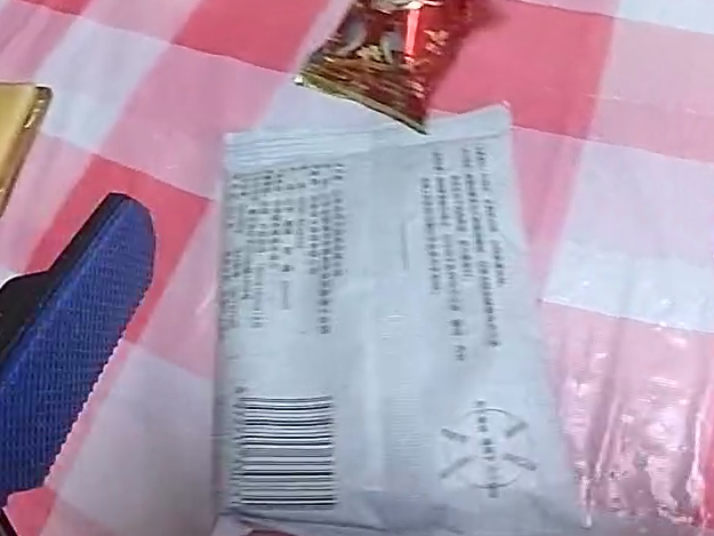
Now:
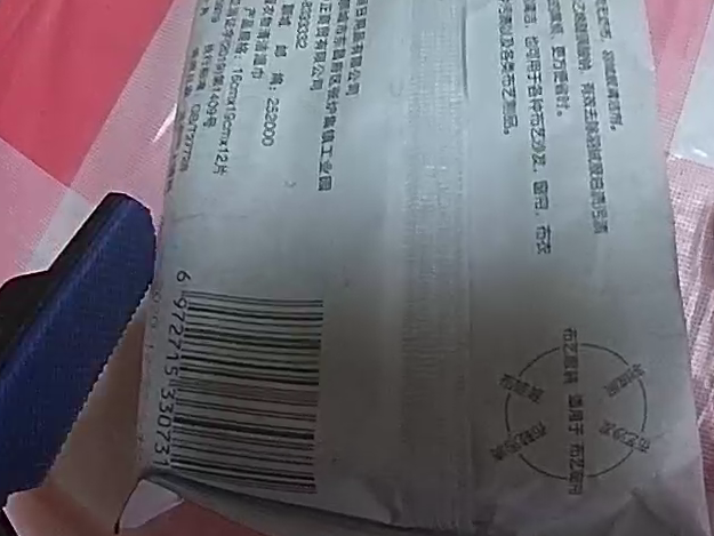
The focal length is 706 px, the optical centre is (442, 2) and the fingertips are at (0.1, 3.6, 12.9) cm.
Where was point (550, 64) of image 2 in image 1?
[458, 251]
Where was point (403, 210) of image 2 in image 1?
[376, 343]
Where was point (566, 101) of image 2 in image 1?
[469, 272]
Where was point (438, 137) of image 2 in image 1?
[393, 298]
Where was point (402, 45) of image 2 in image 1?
[367, 243]
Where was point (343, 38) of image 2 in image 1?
[327, 241]
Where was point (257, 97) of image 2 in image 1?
[275, 280]
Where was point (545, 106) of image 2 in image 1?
[457, 276]
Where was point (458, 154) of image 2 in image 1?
[406, 308]
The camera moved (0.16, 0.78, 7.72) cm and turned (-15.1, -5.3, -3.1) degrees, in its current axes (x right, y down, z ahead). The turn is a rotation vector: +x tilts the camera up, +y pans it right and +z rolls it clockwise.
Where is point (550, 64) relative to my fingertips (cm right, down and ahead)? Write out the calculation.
Match in image 1: (458, 251)
Lens distortion: small
Corrected for the turn = (458, 251) rotated by (15.1, 5.3, 3.1) degrees = (513, 58)
Shift in x = 513 − 550 = -37 px
Pixels from centre = 513 − 442 = 71 px
Depth = (focal length × move right − pixels from centre × move ahead) ÷ shift = (706 × 0.16 − 71 × 7.72) ÷ (-37) = (112.96 − 548.12) ÷ (-37) = -435.16 ÷ (-37) = 11.8 cm
Right of the camera = (x − centre x) × depth ÷ focal length = (550 − 442) × 11.8 ÷ 706 = 1.8 cm
Down from the camera = (y − centre y) × depth ÷ focal length = (64 − 2) × 11.8 ÷ 706 = 1.0 cm
Offset = (right, down, depth) − fingertips = (1.8, 1.0, 11.8) − (0.1, 3.6, 12.9) = (1.7, -2.6, -1.1) cm
Would closing now pinch that exact spot? no
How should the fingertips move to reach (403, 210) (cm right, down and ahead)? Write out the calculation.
Match in image 1: (376, 343)
Lens distortion: too large to triangulate
Estimated depth ≈ 10.7 cm
Right of the camera = (x − centre x) × depth ÷ focal length = (403 − 442) × 10.7 ÷ 706 = -0.6 cm
Down from the camera = (y − centre y) × depth ÷ focal length = (210 − 2) × 10.7 ÷ 706 = 3.2 cm
Offset = (right, down, depth) − fingertips = (-0.6, 3.2, 10.7) − (0.1, 3.6, 12.9) = (-0.7, -0.4, -2.2) cm
Would closing now pinch that exact spot? yes
